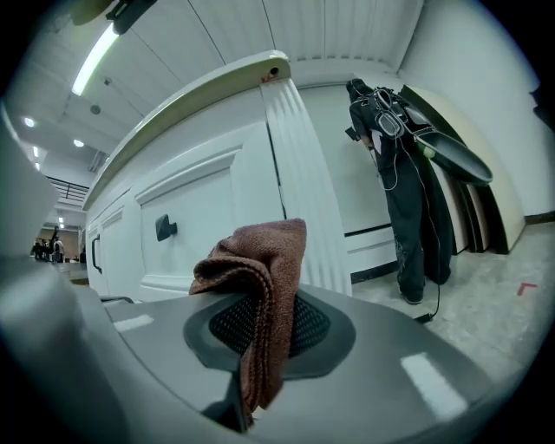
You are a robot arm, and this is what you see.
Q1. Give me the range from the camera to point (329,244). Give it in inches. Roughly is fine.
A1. I'd estimate 4 inches.

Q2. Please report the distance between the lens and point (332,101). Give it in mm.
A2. 1288 millimeters.

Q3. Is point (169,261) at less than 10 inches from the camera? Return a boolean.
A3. true

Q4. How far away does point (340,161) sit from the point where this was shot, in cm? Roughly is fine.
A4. I'd say 117 centimeters.

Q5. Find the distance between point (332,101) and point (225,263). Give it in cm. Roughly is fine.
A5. That's roughly 211 centimeters.

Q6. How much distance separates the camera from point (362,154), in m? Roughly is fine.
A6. Estimated at 1.12 meters.

